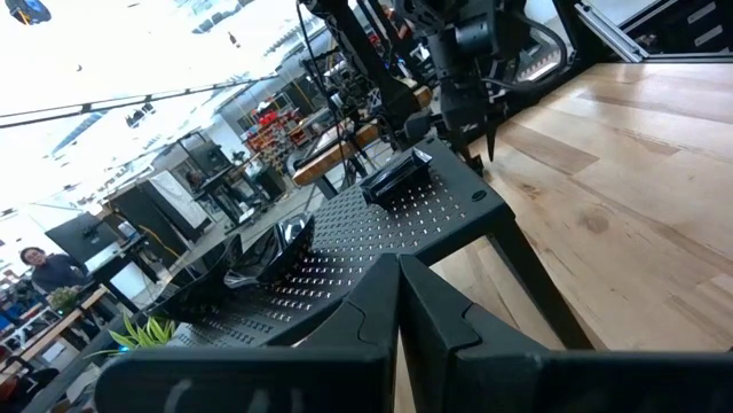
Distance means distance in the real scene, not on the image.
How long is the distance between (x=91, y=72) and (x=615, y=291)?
4.908 m

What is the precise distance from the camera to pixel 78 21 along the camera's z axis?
3565 millimetres

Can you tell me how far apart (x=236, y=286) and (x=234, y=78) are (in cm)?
458.5

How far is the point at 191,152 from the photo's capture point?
4.314 metres

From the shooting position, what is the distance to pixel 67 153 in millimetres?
3874

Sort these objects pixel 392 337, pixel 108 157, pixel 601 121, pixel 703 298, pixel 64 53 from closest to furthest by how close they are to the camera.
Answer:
pixel 392 337 → pixel 703 298 → pixel 601 121 → pixel 64 53 → pixel 108 157

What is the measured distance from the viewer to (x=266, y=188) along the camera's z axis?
14.749 feet

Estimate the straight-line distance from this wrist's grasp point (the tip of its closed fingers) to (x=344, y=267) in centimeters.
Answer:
15.9

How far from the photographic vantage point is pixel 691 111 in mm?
407

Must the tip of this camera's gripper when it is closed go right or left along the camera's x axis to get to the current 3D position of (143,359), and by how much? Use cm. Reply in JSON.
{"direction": "left", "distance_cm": 3.1}

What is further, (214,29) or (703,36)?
(214,29)

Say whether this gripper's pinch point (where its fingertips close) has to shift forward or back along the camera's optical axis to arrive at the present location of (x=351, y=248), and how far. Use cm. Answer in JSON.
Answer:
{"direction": "forward", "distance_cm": 17.8}

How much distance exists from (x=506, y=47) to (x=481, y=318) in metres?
0.452

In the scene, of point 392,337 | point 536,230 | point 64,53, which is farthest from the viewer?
point 64,53

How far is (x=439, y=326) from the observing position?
0.066 metres

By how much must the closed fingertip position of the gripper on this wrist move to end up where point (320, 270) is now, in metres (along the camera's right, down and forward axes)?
(-0.048, 0.027, 0.176)

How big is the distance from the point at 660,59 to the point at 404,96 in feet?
1.307

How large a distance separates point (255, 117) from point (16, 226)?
251.7cm

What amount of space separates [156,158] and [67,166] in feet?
2.740

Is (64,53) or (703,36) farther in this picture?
(64,53)

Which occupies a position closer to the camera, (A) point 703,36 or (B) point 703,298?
(B) point 703,298

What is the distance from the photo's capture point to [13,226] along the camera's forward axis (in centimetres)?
328.9

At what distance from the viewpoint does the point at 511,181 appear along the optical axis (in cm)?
51.7

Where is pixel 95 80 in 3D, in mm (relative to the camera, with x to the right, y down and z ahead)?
(-2873, -1354, 3843)

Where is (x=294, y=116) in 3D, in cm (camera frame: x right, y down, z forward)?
(-90.4, -113.1, 447.4)

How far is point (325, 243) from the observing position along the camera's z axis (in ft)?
1.074

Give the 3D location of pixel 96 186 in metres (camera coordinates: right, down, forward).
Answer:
(-2.983, -0.261, 4.011)
